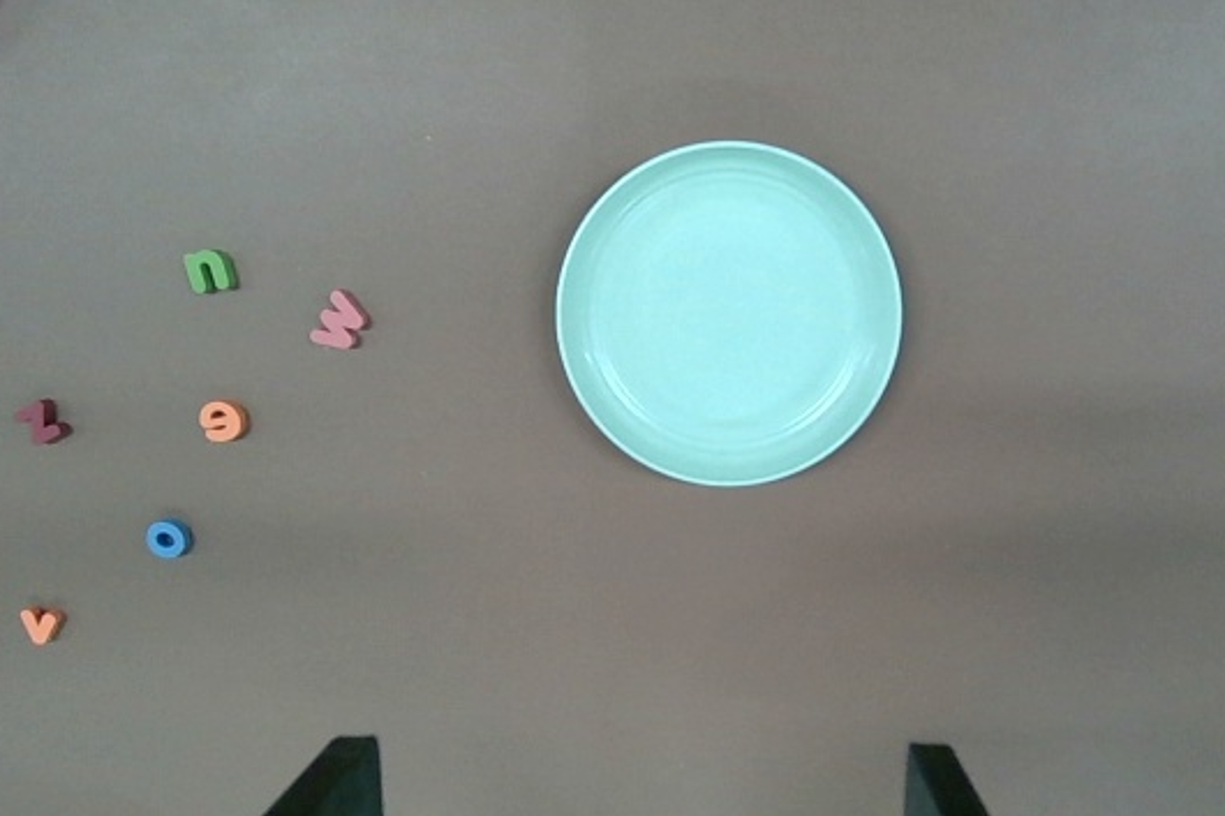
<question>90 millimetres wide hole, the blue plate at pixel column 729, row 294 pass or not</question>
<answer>no</answer>
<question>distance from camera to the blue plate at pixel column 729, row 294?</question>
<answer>approximately 53.1 centimetres</answer>
